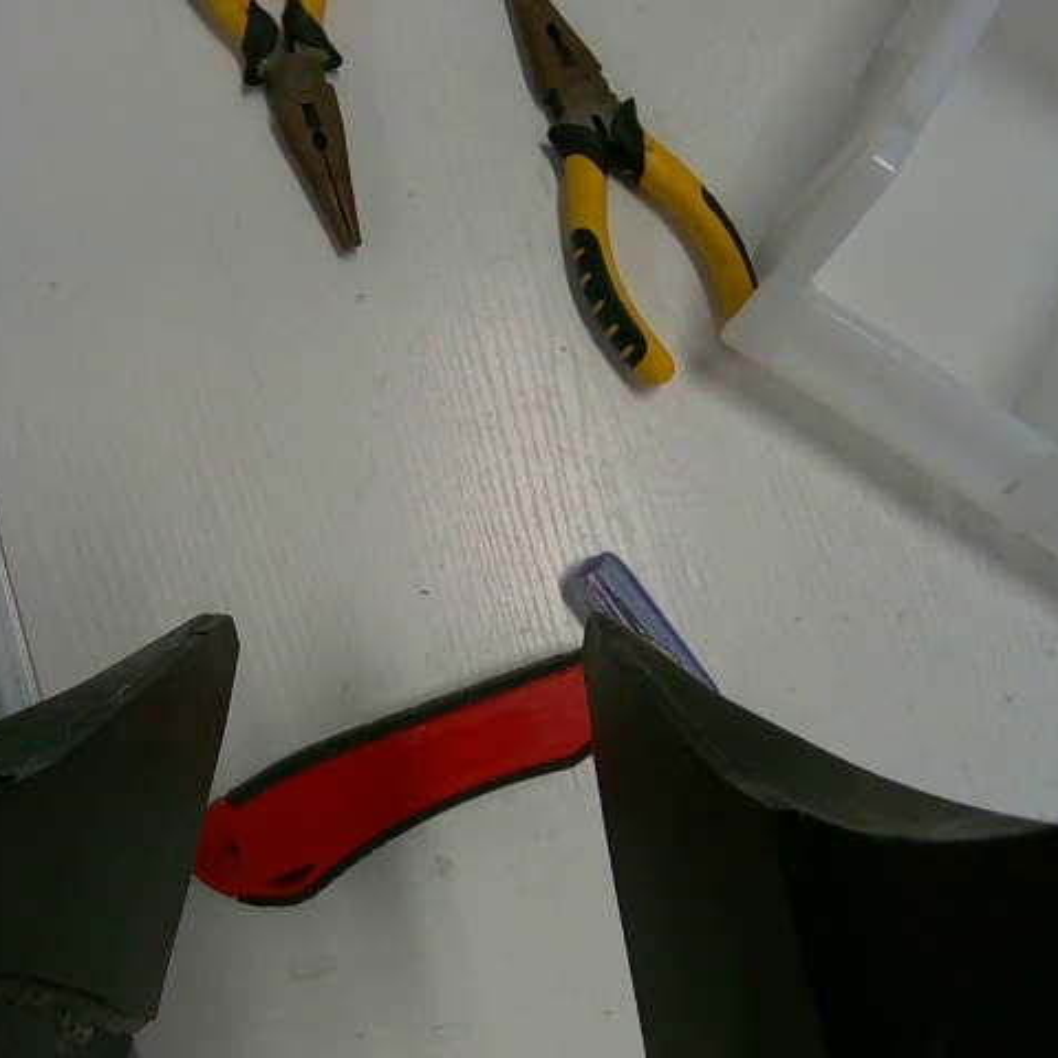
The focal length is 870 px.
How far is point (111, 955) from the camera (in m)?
0.096
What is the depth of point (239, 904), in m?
0.269
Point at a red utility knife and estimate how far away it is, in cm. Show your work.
Pixel: (274, 843)
Endpoints: (367, 725), (417, 824)
Apparent size = √((417 − 367)² + (824 − 725)²) = 111 px
Physical size ≈ 3.3 cm
Depth = focal length × physical size ÷ apparent size = 870 × 3.3 ÷ 111 = 25.9 cm
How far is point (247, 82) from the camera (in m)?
0.295
